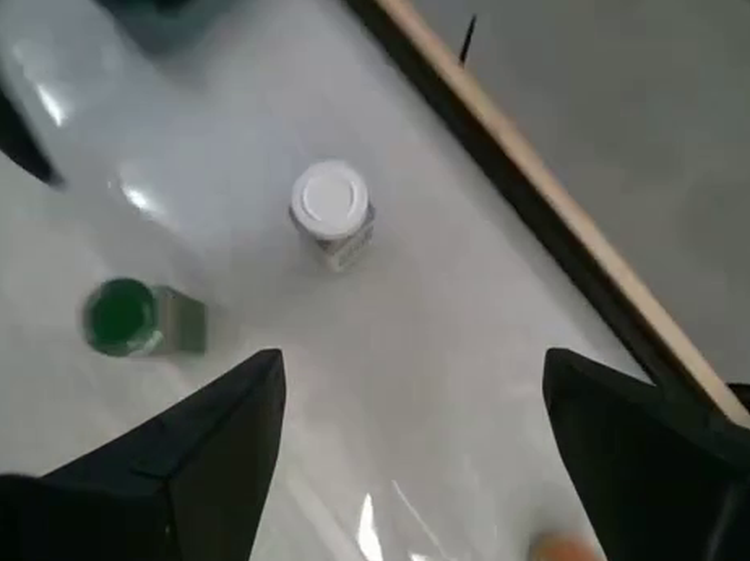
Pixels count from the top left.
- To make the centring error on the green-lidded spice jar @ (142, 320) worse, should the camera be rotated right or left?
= right
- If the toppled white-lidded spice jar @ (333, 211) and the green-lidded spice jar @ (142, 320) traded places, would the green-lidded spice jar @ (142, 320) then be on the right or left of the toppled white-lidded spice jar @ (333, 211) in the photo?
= right
